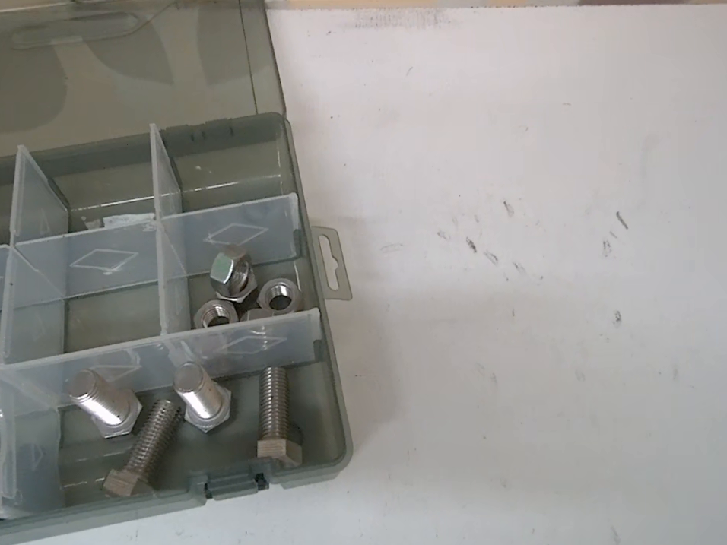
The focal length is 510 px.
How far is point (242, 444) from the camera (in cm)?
27.0
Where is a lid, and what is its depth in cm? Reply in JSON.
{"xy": [44, 68], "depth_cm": 39.8}
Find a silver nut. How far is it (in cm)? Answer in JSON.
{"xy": [232, 274], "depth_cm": 27.8}
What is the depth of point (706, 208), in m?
0.331
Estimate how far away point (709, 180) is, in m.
0.340
